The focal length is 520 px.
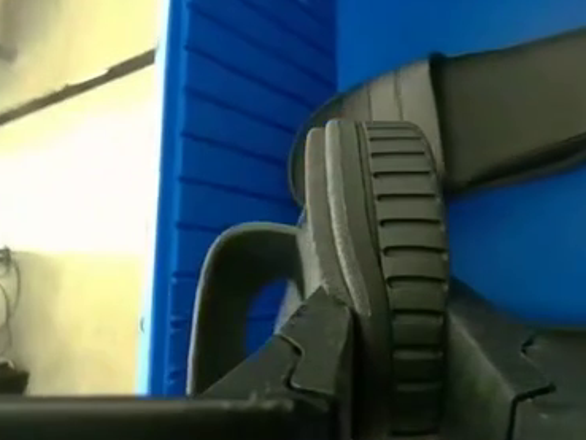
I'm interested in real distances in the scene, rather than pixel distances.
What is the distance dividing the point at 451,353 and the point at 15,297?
3.015m

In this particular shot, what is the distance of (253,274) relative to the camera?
5.72 inches

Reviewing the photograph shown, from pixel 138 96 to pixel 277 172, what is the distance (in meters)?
2.016

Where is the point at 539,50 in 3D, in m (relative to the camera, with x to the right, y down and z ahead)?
(0.167, -0.115, 0.329)

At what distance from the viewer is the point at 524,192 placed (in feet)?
1.278

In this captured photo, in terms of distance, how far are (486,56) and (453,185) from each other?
0.096 metres

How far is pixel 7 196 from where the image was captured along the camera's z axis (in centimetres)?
289.4

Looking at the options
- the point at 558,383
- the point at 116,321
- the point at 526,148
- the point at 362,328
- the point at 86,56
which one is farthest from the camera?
the point at 86,56

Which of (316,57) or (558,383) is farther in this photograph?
(316,57)

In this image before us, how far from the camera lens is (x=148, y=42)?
228.6 cm

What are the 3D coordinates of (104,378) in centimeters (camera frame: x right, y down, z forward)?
(-77.1, 65.4, 222.9)

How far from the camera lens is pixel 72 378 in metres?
2.378

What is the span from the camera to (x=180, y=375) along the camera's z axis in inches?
13.41

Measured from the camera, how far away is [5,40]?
3.149 metres

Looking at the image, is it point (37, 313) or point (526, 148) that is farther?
point (37, 313)

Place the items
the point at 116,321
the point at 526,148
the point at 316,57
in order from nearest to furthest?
the point at 526,148 → the point at 316,57 → the point at 116,321

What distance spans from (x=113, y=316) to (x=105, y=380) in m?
0.260

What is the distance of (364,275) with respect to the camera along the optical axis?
88 mm

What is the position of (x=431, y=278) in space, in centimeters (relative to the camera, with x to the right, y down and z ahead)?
(2.4, 1.0, 8.7)

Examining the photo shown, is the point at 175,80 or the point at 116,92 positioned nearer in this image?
the point at 175,80

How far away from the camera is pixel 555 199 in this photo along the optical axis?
374mm

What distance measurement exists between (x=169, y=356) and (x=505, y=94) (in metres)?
0.282

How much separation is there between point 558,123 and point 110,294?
2181 millimetres
